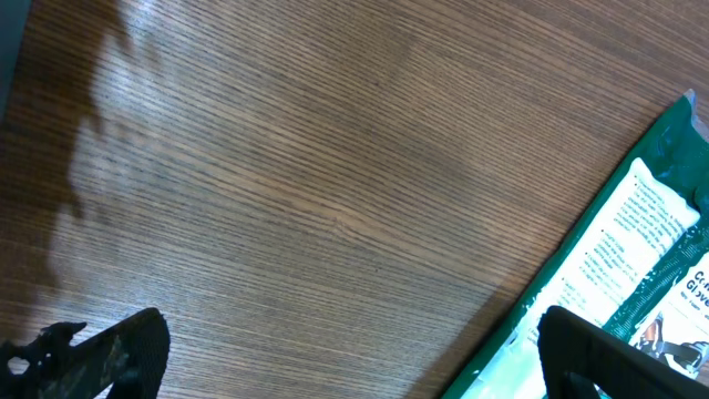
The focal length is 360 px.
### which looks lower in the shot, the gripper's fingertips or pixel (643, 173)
the gripper's fingertips

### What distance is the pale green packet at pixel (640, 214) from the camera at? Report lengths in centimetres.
around 19.8 cm

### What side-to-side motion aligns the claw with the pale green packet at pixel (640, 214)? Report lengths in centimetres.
15.9 cm right

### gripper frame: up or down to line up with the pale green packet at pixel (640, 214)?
down

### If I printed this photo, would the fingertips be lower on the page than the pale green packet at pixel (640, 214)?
yes

